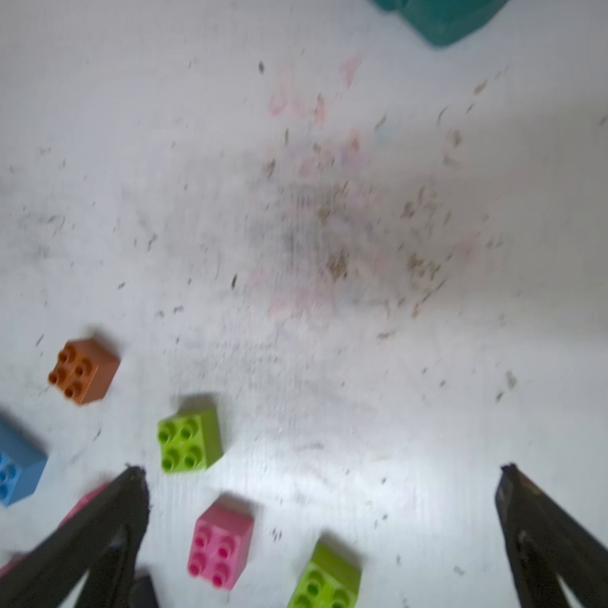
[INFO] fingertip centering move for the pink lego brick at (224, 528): 2 inches left and 5 inches down
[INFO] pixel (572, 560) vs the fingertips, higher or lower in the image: lower
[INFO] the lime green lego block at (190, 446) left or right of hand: left
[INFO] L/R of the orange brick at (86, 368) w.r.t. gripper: left
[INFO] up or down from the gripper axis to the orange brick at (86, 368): down
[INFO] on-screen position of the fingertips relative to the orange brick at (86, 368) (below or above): below
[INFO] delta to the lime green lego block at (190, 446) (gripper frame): 3 inches left, 4 inches down and 4 inches forward
